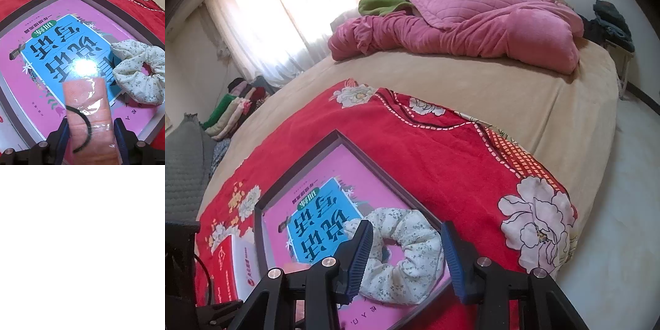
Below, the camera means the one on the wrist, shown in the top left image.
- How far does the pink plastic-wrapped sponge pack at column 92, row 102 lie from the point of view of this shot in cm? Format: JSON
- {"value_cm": 12.8}
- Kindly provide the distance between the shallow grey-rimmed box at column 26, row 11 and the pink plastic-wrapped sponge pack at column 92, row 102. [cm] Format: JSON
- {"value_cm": 22.0}
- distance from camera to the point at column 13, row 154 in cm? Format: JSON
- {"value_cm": 6.2}
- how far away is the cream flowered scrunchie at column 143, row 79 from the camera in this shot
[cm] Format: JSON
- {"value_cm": 13.1}
